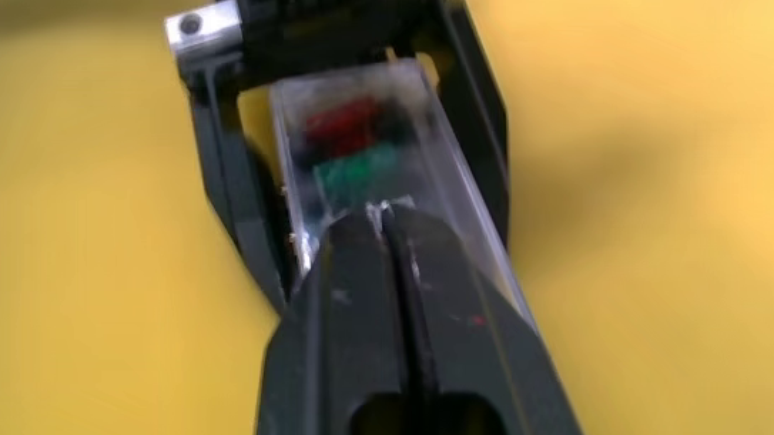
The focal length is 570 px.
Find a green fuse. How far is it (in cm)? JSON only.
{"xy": [352, 180], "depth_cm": 12.4}
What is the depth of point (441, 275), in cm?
7.0
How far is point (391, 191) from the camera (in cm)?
12.2
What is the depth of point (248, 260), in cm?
13.8
